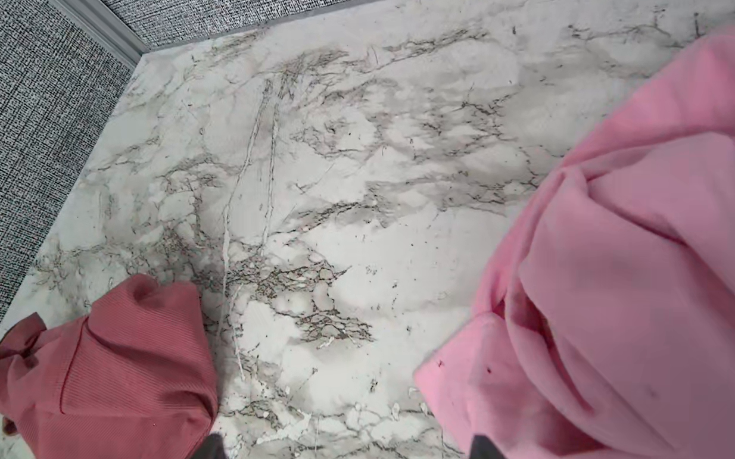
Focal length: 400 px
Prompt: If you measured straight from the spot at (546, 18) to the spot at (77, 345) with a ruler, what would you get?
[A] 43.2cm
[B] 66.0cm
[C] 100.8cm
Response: A

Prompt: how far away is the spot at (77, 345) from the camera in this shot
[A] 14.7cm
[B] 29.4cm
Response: B

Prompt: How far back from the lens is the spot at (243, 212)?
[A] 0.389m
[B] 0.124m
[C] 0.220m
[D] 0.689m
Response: A

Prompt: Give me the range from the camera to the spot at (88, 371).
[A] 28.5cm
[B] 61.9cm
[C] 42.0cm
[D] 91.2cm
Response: A

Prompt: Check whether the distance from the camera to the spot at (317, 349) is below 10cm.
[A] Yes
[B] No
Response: B

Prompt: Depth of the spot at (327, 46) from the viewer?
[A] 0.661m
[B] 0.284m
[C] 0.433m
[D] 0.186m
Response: C

